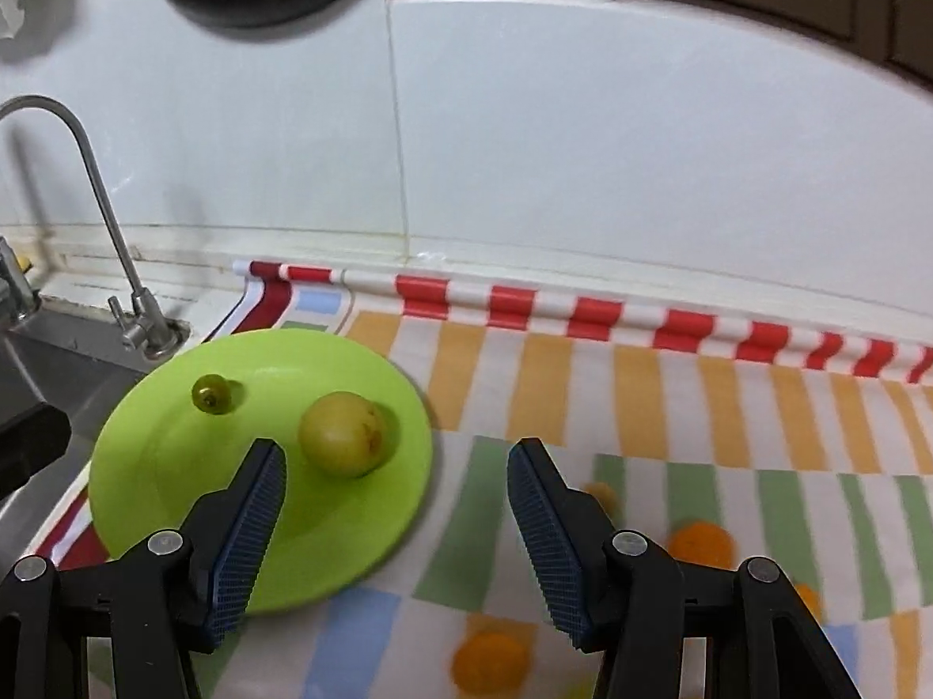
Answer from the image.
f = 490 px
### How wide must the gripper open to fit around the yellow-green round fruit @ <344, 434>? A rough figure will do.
roughly 48 mm

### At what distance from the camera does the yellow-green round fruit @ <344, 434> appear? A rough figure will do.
roughly 254 mm

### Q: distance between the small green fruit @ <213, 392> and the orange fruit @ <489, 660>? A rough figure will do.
roughly 234 mm

